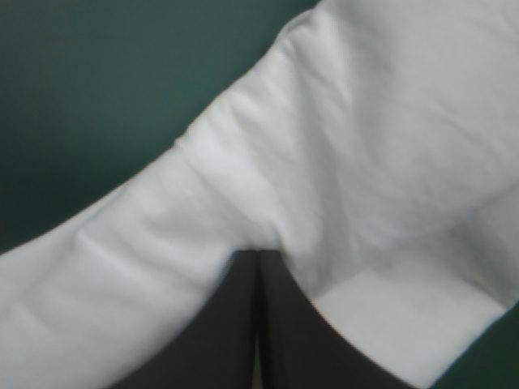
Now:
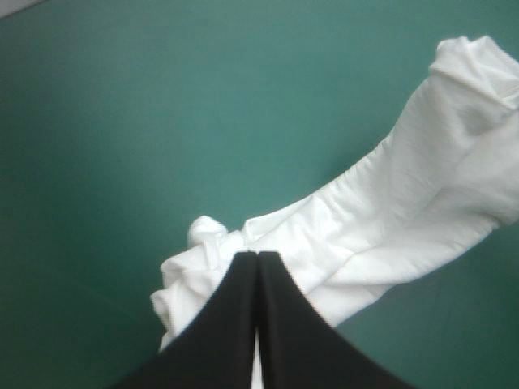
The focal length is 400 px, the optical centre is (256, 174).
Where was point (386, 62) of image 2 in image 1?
out of view
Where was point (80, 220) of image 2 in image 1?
out of view
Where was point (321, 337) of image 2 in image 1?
on the gripper
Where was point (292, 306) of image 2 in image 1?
on the gripper
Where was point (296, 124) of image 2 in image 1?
out of view
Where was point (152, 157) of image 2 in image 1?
out of view
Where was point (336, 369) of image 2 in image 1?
on the gripper
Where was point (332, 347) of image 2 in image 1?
on the gripper
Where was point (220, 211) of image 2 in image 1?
out of view
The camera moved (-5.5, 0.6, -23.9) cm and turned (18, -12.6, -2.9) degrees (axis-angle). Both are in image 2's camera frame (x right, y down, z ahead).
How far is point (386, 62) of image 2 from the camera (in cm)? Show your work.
Same point in image 1: out of view, so can't triangulate
Depth: about 39.8 cm
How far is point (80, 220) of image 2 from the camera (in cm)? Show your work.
Same point in image 1: out of view, so can't triangulate
Depth: about 33.9 cm
